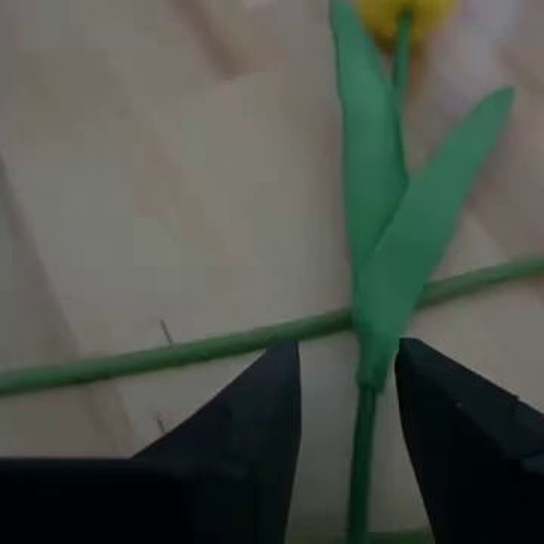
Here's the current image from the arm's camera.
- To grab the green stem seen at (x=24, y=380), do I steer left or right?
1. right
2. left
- 2
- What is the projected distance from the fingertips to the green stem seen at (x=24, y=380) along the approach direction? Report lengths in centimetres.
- 0.6 cm.
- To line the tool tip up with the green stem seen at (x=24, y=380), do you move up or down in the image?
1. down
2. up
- 1
